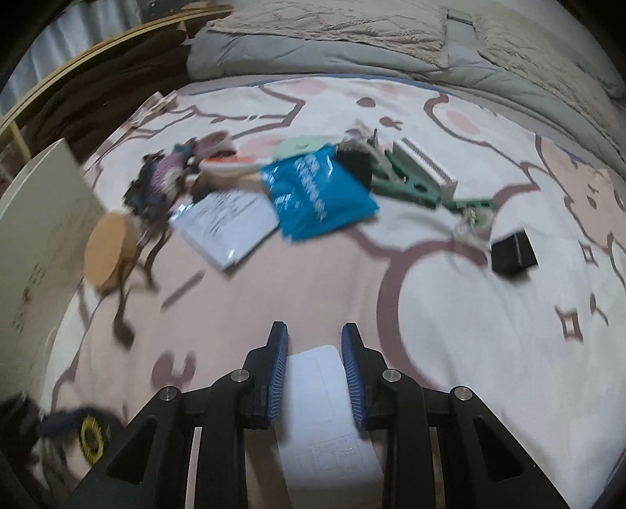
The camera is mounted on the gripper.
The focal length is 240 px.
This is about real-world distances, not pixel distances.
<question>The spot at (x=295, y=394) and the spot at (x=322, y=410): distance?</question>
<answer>1.4 centimetres</answer>
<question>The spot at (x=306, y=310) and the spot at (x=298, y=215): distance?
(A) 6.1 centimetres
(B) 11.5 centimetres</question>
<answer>A</answer>
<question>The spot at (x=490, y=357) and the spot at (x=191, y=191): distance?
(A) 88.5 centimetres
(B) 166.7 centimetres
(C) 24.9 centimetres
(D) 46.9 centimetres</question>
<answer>C</answer>
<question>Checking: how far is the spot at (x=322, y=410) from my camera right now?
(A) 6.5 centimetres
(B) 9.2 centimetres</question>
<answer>B</answer>
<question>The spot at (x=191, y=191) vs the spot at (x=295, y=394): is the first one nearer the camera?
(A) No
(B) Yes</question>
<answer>A</answer>
